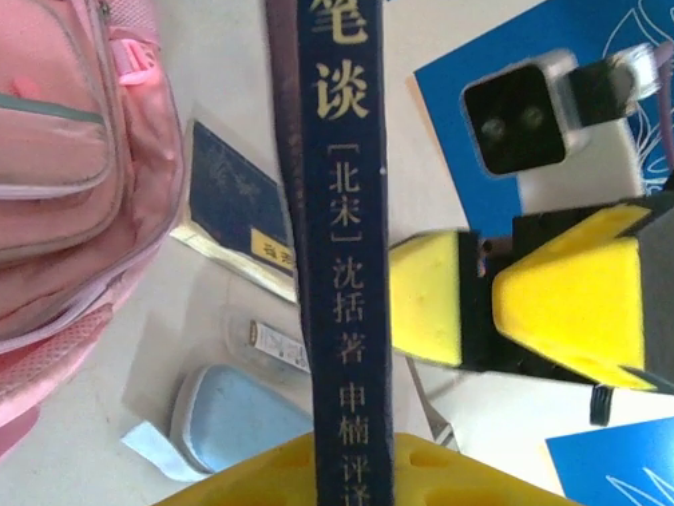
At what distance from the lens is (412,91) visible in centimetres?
75.1

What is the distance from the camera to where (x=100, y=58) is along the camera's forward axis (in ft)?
1.202

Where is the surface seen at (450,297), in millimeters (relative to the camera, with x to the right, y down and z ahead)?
(46, 18, 211)

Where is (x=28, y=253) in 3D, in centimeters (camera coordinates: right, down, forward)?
(-15.8, 0.0, 27.2)

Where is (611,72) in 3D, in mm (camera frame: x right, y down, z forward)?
(104, -68, 196)

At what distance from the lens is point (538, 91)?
20.1 centimetres

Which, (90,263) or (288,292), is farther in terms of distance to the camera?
(288,292)

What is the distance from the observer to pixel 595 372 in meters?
0.138

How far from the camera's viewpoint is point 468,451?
752 mm

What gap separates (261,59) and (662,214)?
0.593 meters

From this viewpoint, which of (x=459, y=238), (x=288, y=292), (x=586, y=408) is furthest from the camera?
(x=586, y=408)

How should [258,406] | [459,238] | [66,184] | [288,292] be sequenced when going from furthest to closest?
[288,292] > [258,406] > [66,184] > [459,238]

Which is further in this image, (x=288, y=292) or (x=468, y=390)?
(x=468, y=390)

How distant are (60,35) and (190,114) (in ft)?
0.566

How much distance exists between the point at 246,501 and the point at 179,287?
1.209 feet

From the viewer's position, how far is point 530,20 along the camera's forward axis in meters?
0.671

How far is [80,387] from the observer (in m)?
0.328

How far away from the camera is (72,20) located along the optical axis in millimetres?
362

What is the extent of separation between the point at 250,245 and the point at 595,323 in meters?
0.382

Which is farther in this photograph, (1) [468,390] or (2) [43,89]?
(1) [468,390]

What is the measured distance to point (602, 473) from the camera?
655mm

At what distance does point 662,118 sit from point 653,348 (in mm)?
586

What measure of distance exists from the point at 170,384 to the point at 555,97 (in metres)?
0.316
